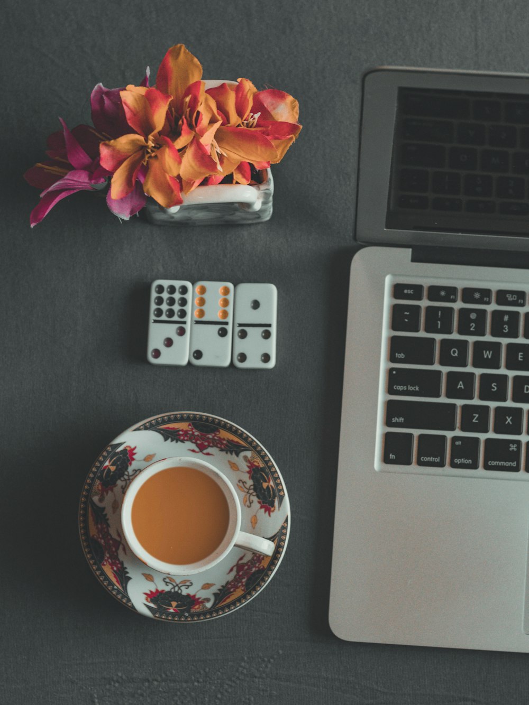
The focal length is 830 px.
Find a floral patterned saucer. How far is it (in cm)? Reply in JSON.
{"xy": [219, 576], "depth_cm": 47.7}
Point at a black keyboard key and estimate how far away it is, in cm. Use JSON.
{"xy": [421, 415], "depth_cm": 48.1}
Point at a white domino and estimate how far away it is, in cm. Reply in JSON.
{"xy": [211, 323], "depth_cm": 49.1}
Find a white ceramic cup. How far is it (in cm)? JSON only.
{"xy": [224, 544], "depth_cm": 46.0}
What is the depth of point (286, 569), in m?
0.488
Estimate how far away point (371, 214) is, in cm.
49.3
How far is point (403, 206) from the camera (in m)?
0.490
